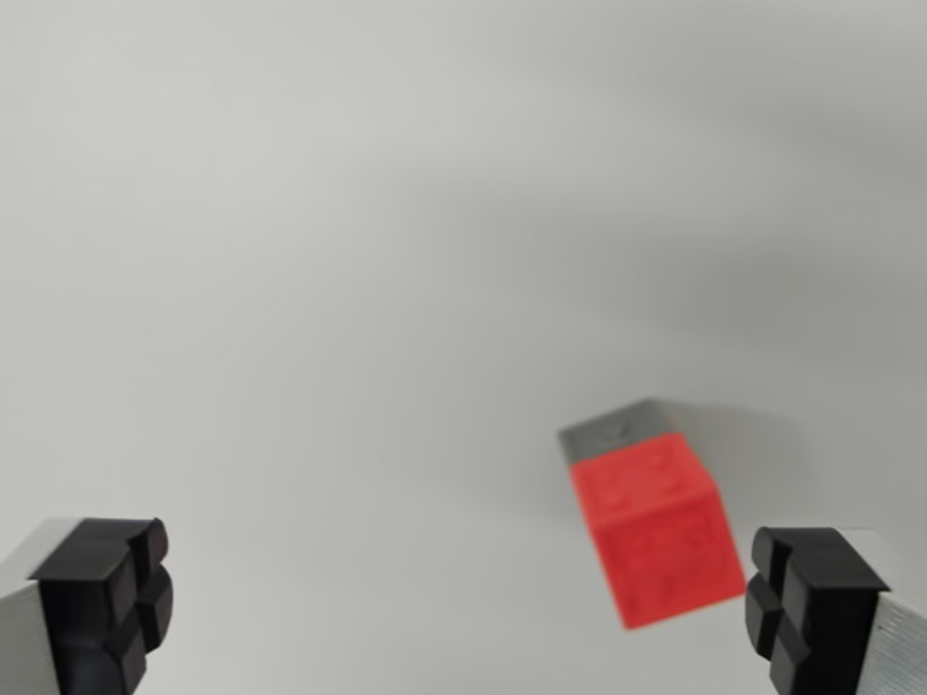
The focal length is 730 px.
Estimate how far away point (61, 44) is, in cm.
34.6
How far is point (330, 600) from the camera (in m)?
0.43
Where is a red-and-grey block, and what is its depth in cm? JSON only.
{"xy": [648, 495], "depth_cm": 30.4}
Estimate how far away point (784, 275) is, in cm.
37.8
